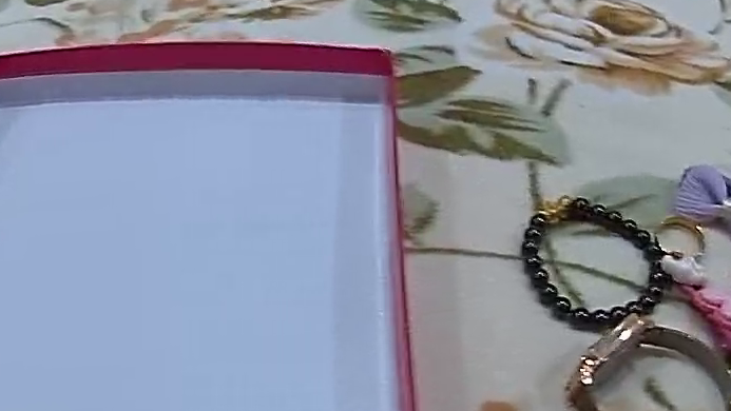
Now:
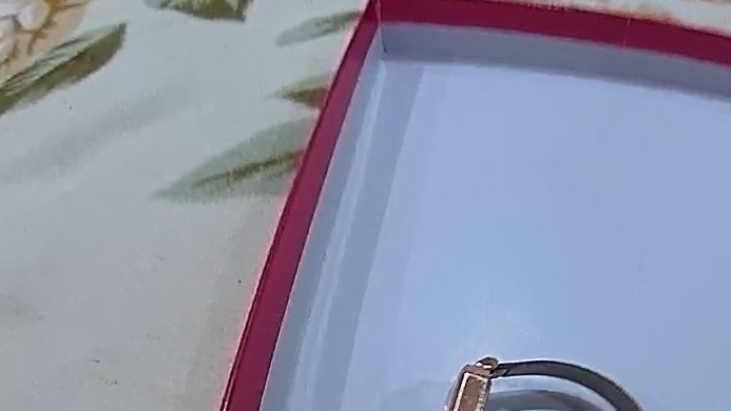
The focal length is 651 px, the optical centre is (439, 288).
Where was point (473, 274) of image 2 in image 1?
[4, 251]
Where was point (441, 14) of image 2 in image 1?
[37, 66]
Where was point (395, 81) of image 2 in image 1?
[0, 125]
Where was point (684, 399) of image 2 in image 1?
[124, 326]
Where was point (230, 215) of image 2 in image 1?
out of view
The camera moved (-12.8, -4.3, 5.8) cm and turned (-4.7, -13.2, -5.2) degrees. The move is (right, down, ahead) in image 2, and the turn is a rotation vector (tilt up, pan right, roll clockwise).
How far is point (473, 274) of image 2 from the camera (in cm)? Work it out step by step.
Match in image 1: (4, 251)
Lens distortion: too large to triangulate
Depth by eye ≈ 19.2 cm
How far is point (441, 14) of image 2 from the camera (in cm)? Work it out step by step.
Match in image 1: (37, 66)
Lens distortion: too large to triangulate
Depth by eye ≈ 23.1 cm
